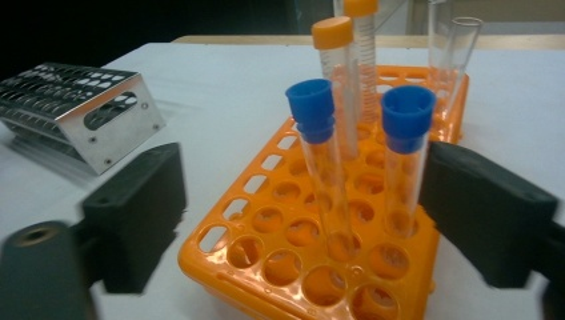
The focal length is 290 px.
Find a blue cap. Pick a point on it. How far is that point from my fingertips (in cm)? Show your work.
Where the fingertips would meet: pixel (305, 176), depth ≈ 11.2 cm
Blue cap: pixel (408, 100), depth ≈ 9.4 cm
Forward = object depth − fingertip depth = 9.4 − 11.2 = -1.8 cm
Right of the fingertips ≈ 3.2 cm
Down from the fingertips ≈ -2.6 cm
Total distance = √(forward² + right² + down²) = √((-1.8)² + 3.2² + (-2.6)²) = 4.5 cm
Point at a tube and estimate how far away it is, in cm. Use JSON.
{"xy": [308, 95], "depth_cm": 8.2}
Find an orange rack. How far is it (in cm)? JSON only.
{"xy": [252, 255], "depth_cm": 15.7}
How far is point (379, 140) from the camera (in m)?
0.20
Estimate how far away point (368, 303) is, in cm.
12.1
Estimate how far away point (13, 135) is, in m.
0.44
